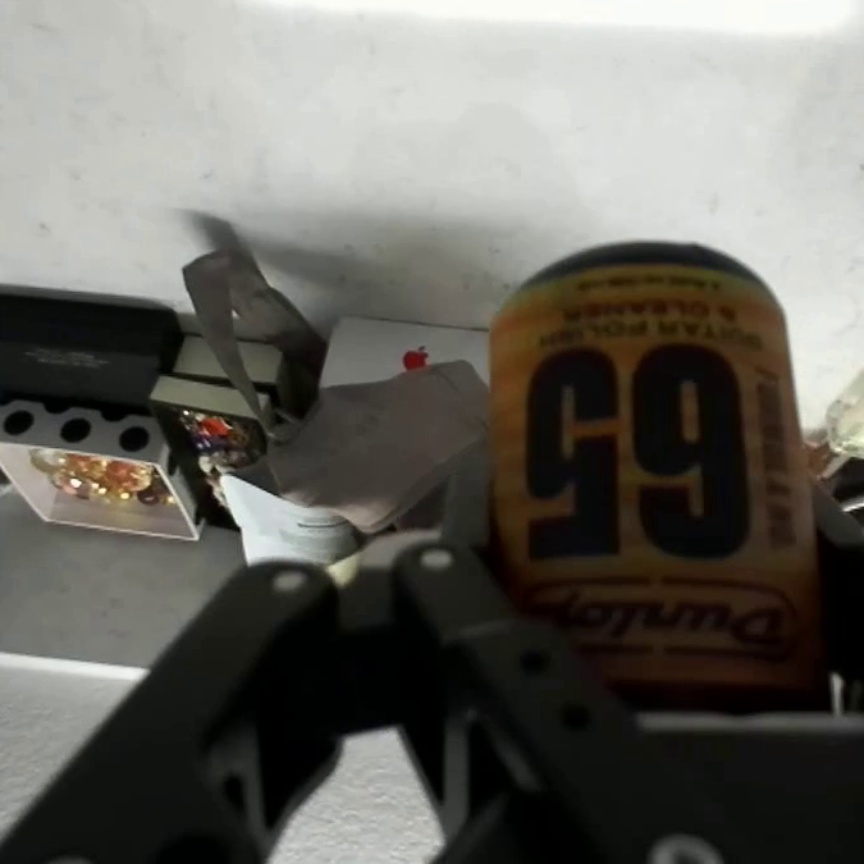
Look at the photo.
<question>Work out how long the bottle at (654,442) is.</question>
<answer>About 67 mm.</answer>
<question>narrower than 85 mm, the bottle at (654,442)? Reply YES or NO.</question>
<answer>YES.</answer>
